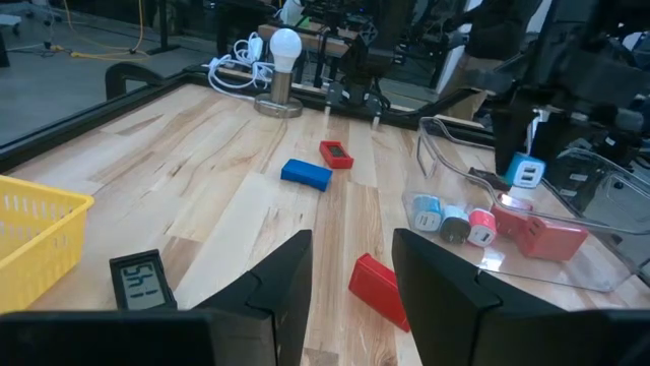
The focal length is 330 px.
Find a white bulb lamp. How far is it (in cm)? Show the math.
Pixel: (276, 105)
Edge pixels: (278, 29), (278, 117)
Apparent span = 117 - 29 = 88 px
Actual span ≈ 15.8 cm
Distance from the camera = focal length * actual span / apparent span = 330 * 15.8 / 88 = 59.2 cm
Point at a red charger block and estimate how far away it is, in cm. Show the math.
Pixel: (549, 240)
Edge pixels: (521, 234), (578, 248)
Apparent span = sqrt((578 - 521)^2 + (248 - 234)^2) = 59 px
Actual span ≈ 5.8 cm
Distance from the camera = focal length * actual span / apparent span = 330 * 5.8 / 59 = 32.4 cm
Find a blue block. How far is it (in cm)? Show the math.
Pixel: (301, 172)
Edge pixels: (283, 167), (328, 180)
Apparent span = sqrt((328 - 283)^2 + (180 - 167)^2) = 47 px
Actual span ≈ 6.2 cm
Distance from the camera = focal length * actual span / apparent span = 330 * 6.2 / 47 = 43.5 cm
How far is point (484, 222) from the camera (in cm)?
35.9
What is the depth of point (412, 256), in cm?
8.8
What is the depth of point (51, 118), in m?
2.354
